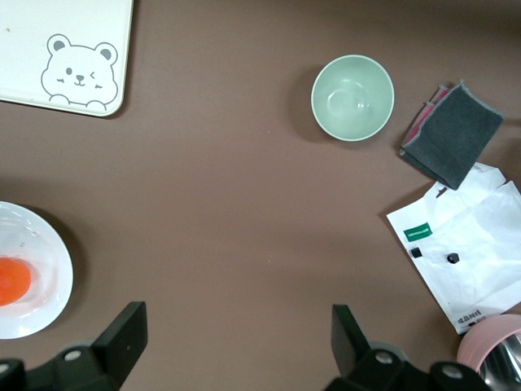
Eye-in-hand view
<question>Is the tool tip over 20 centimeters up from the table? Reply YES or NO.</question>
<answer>YES.</answer>
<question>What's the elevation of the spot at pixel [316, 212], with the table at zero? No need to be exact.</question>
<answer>0 centimeters.</answer>
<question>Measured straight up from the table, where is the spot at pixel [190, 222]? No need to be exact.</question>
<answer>0 centimeters.</answer>
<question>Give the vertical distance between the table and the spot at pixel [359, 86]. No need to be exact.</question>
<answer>2 centimeters.</answer>
